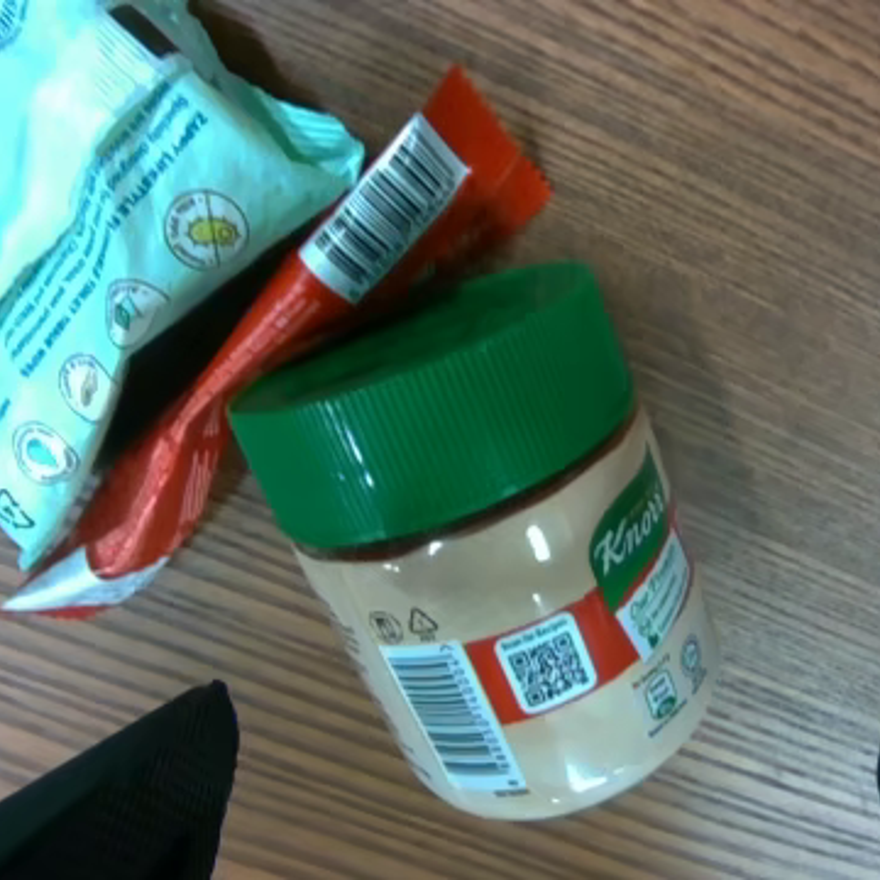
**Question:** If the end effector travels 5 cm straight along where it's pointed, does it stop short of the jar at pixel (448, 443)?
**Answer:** No

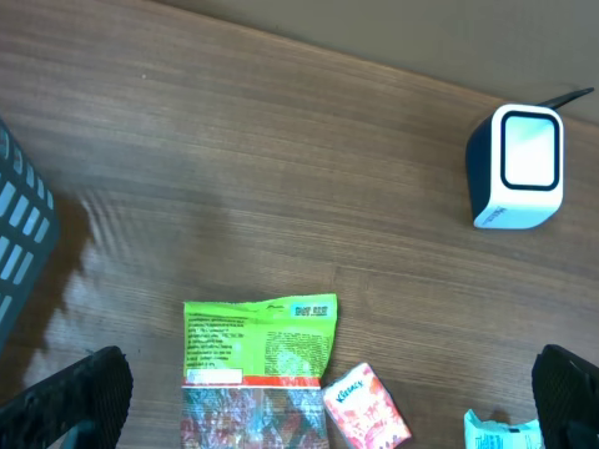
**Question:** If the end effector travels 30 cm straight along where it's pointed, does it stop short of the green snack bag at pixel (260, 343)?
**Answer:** No

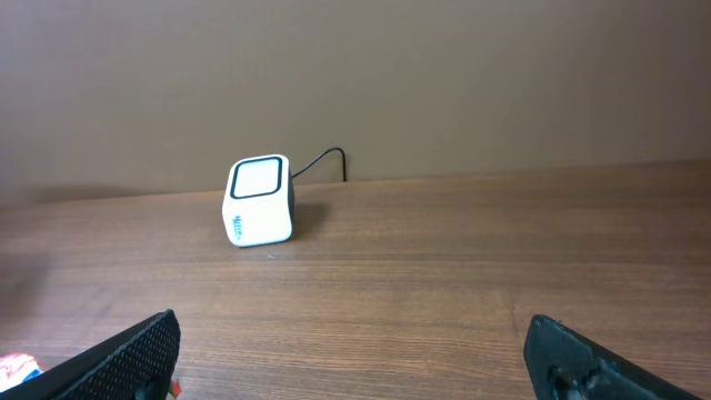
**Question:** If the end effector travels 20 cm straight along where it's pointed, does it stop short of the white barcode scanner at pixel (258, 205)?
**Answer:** Yes

